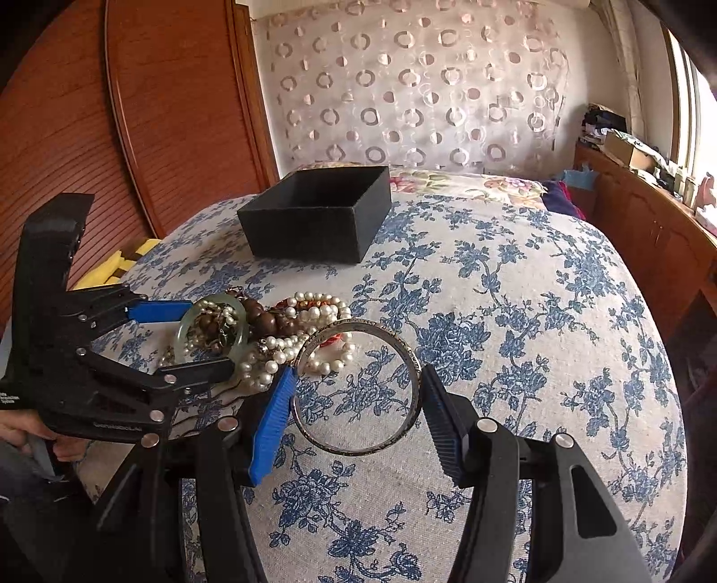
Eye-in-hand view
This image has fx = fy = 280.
Question: Estimate how far from the lens the spot at pixel (226, 337) is.
Answer: 0.182 meters.

Question: Tell me the distance between the camera and the spot at pixel (493, 306).
Answer: 0.193 meters.

Question: Can you measure the spot at pixel (226, 337) to the spot at pixel (439, 173)?
Answer: 1.357 meters.

Question: Could you check if the spot at pixel (497, 247) is closer to the camera than 0.14 meters? Yes or no?
Answer: No.

Question: Which one is closer up, the spot at pixel (439, 173) or the spot at pixel (372, 472)?
Answer: The spot at pixel (372, 472).

Question: what is distance of the spot at pixel (414, 125) to the camera
Answer: 1.722 meters.

Question: how far the spot at pixel (493, 306) from the spot at pixel (497, 247)
Answer: 0.089 meters.

